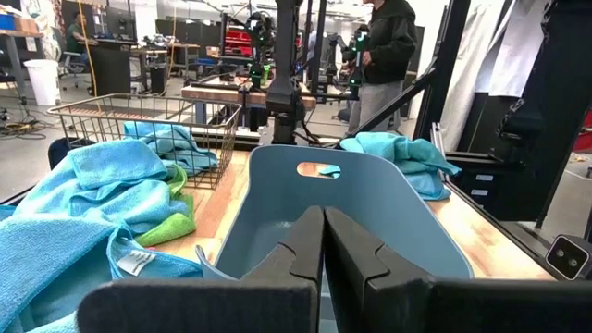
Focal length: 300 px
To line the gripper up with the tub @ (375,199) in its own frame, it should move 9.4 centimeters right and 12.2 centimeters down.
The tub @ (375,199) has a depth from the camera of 40.6 centimeters.
